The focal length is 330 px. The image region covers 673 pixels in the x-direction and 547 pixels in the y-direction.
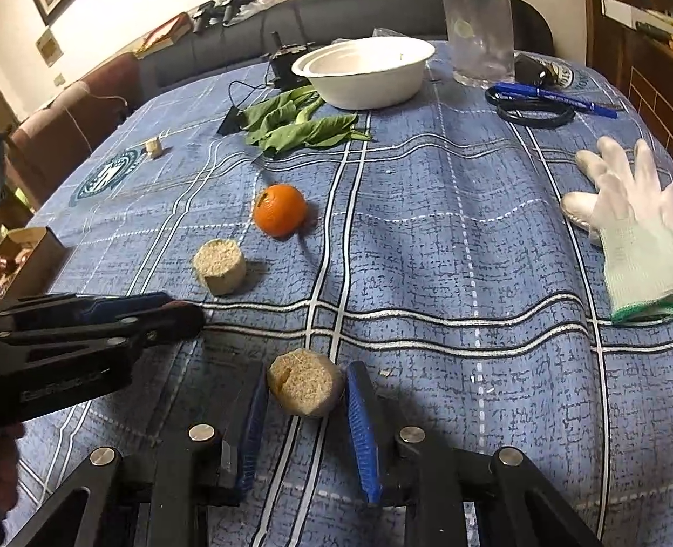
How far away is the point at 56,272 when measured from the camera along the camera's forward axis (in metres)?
0.26

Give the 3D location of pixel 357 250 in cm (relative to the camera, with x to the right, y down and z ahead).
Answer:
(1.2, -1.2, 18.3)

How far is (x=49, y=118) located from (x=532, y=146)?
1756mm

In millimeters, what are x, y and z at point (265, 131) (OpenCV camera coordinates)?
(-66, -139, 298)

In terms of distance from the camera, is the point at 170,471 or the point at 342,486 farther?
the point at 342,486

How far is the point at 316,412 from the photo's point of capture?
0.354ft

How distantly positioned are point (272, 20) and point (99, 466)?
4.515ft

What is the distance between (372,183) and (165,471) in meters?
0.21

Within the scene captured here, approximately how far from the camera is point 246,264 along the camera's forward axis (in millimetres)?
200

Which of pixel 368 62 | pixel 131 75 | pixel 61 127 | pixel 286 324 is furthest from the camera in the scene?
pixel 131 75

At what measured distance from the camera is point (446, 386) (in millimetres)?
128

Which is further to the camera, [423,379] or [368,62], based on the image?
[368,62]

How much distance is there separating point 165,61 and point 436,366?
168.8cm

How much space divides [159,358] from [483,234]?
0.20 meters

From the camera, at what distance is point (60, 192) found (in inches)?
16.22

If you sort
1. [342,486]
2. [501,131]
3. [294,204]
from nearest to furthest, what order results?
[342,486] < [294,204] < [501,131]

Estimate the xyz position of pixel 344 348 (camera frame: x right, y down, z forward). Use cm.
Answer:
(0.4, 3.4, 14.8)

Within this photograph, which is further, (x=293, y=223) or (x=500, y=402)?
(x=293, y=223)

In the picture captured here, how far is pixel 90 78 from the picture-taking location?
3.734 ft

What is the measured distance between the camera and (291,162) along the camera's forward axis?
10.34 inches

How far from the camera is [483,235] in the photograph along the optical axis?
0.566ft

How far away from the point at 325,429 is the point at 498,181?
17.8cm

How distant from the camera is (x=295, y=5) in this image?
0.94 meters
